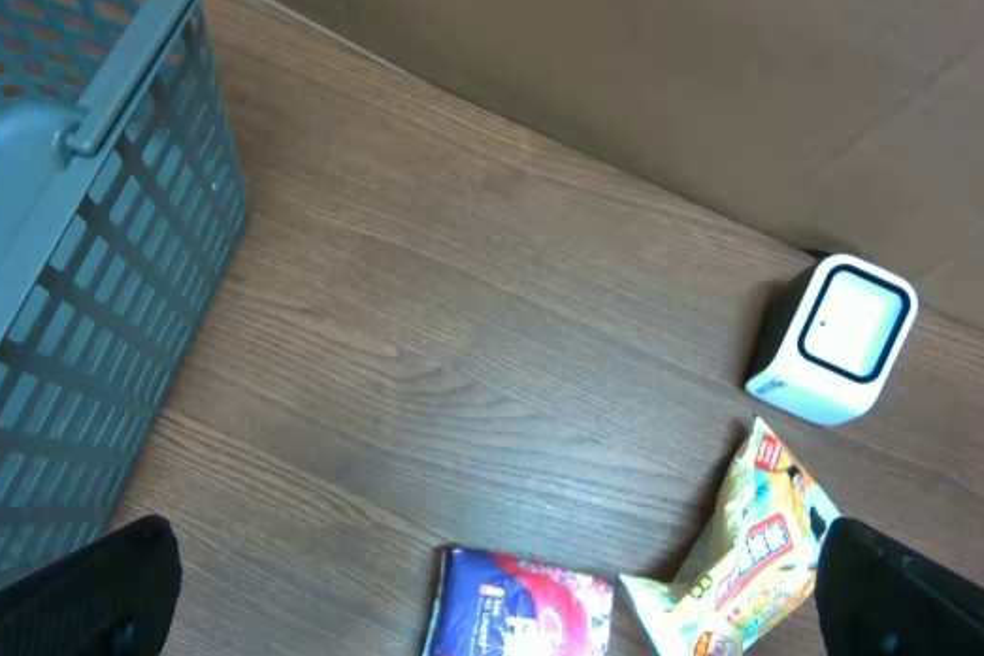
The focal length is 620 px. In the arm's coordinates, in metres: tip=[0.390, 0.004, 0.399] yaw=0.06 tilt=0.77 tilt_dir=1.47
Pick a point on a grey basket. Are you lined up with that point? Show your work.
Grey basket: at (65, 180)
Where the gripper would land if lowered vertically: (406, 529)
Offset right in the picture ≈ -0.157 m
Offset up in the picture ≈ 0.139 m
Picture right, in the arm's axes = (cos(yaw), sin(yaw)) = (cos(0.06), sin(0.06)) = (0.998, 0.060)
Picture up, in the arm's axes = (-sin(yaw), cos(yaw)) = (-0.060, 0.998)
Move = offset right × picture right + offset up × picture up = -0.157 × (0.998, 0.060) + 0.139 × (-0.060, 0.998) = (-0.165, 0.129) m
Target = tip + move = (0.390, 0.004) + (-0.165, 0.129) = (0.225, 0.133) m
Length of the move = √((-0.165)² + 0.129²) = 0.209 m
Lined up (within 0.02 m)? 0.209 ≥ 0.02, so no
